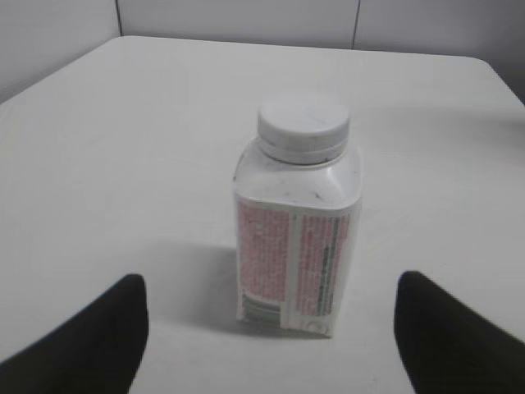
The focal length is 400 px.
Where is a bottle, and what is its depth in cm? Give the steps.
Pixel: (297, 238)
Opposite edges: (235, 204), (358, 220)
Size in the image = √((358 - 235)² + (220 - 204)²) = 124 px
True size ≈ 5.4 cm
Distance from the camera = focal length × true size / size in the image = 400 × 5.4 / 124 = 17.4 cm
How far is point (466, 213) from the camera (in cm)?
30.8
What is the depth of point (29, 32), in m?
0.52
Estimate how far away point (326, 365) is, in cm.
20.7
